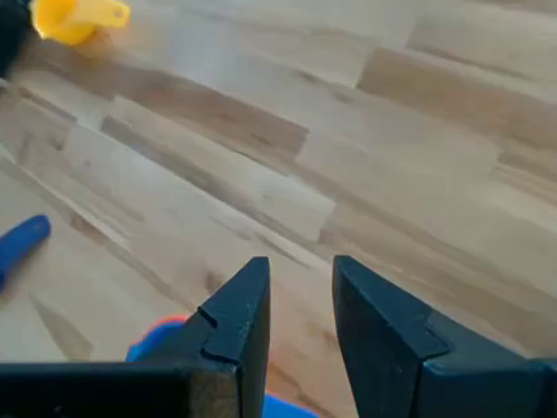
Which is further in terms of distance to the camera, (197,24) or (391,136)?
(197,24)

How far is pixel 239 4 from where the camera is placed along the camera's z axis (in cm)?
40.6

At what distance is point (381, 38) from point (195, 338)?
1.091 ft

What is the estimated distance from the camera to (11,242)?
0.453 m

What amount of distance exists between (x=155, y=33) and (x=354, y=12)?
0.217m

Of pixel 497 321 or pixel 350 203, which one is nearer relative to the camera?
pixel 497 321

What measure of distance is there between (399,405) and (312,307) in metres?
0.261

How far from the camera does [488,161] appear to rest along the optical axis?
0.963ft

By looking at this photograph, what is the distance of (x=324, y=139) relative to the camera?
34.5cm

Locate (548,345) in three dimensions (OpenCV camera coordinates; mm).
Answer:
(164, 83, 262)

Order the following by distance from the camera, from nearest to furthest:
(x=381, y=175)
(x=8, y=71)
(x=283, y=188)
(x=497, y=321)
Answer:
(x=497, y=321)
(x=381, y=175)
(x=283, y=188)
(x=8, y=71)

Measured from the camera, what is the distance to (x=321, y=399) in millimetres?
310

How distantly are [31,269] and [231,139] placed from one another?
27.5cm

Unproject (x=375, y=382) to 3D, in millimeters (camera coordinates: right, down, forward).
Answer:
(17, 31, 78)

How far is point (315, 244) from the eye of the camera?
332 millimetres

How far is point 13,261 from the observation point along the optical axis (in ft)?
1.500

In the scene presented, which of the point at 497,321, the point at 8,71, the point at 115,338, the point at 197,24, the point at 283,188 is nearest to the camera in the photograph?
the point at 497,321

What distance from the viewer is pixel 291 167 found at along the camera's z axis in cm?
35.2

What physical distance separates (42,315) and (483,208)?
0.430m

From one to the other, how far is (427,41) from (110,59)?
339mm

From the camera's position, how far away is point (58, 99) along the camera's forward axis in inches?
19.39

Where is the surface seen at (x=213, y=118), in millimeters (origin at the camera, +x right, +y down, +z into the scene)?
(-62, -85, 394)
